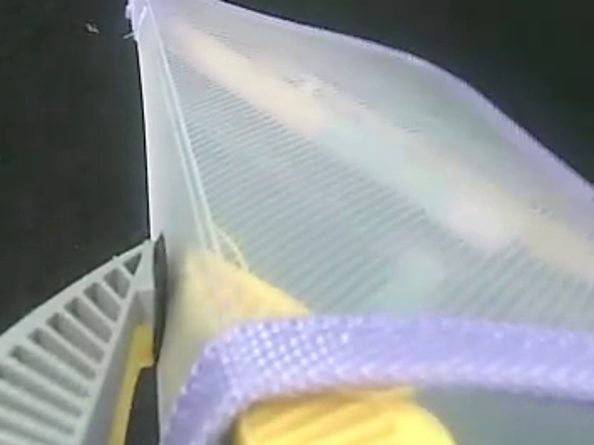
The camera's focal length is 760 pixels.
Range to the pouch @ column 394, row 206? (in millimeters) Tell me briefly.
In this image, the depth of the pouch @ column 394, row 206 is roughly 213 mm.
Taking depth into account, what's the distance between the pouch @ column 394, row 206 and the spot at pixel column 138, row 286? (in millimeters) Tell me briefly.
The pouch @ column 394, row 206 and the spot at pixel column 138, row 286 are 110 mm apart.
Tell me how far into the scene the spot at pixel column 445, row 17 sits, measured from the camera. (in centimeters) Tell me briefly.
The camera sees the spot at pixel column 445, row 17 at a depth of 30.2 cm.
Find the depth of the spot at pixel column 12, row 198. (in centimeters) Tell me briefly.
The spot at pixel column 12, row 198 has a depth from the camera of 27.0 cm.
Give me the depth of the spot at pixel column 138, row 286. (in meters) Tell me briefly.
Measured from the camera, the spot at pixel column 138, row 286 is 0.117 m away.
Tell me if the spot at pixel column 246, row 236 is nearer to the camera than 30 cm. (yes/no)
Yes.
